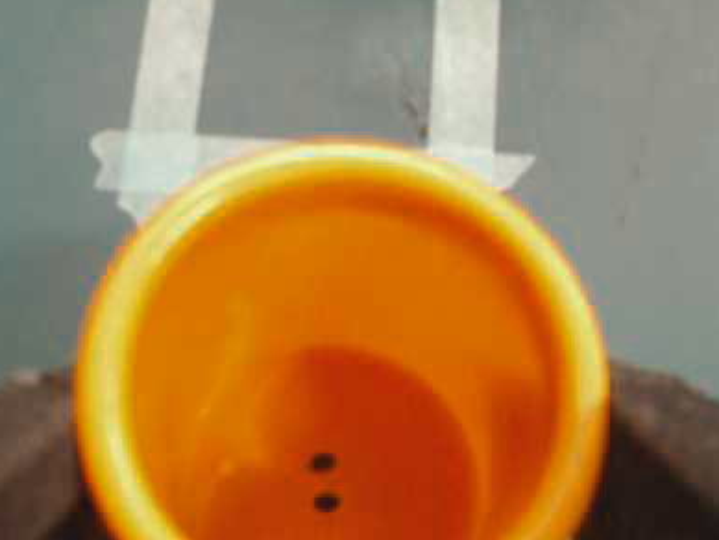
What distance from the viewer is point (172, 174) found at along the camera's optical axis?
0.660 ft

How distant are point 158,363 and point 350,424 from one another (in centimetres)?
3.8

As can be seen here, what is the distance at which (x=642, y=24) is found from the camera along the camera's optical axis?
217 mm

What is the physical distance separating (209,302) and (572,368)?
0.04m

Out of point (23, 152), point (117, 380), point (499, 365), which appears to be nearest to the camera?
point (117, 380)

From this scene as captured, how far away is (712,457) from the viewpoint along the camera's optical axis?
0.10m

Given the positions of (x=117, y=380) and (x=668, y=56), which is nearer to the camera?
(x=117, y=380)

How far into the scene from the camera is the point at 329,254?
0.15 meters

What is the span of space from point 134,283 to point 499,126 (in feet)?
0.32

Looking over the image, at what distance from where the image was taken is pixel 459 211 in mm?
136

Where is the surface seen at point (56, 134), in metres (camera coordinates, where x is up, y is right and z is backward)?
(0.024, -0.053, -0.204)

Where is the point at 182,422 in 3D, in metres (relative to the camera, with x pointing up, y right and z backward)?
(-0.019, -0.022, -0.148)

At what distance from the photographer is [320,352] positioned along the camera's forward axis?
16.0 cm

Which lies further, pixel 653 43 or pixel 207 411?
pixel 653 43

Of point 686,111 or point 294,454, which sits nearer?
point 294,454

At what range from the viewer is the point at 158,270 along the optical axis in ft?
0.42

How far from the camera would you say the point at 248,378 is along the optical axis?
15.8 centimetres

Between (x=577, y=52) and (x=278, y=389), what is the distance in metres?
0.09

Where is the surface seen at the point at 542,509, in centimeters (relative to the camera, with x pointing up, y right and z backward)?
(-2.4, 1.9, -11.9)

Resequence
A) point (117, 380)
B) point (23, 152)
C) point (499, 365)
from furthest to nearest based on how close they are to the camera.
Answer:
point (23, 152)
point (499, 365)
point (117, 380)

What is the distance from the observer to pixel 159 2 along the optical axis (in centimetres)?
21.7

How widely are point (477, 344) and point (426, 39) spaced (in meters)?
0.08

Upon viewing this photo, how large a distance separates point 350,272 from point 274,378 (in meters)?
0.02
